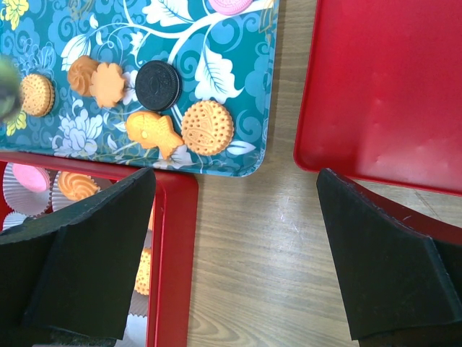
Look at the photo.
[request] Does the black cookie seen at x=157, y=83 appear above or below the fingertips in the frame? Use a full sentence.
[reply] The black cookie seen at x=157, y=83 appears above the fingertips in the frame.
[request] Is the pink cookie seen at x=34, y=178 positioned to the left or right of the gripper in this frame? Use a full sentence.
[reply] For alignment with the pink cookie seen at x=34, y=178, the direction of travel is left.
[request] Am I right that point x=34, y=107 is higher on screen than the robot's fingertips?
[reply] Yes.
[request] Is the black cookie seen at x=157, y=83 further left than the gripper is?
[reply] yes
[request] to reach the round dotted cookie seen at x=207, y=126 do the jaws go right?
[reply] no
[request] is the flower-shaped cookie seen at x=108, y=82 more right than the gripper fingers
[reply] no
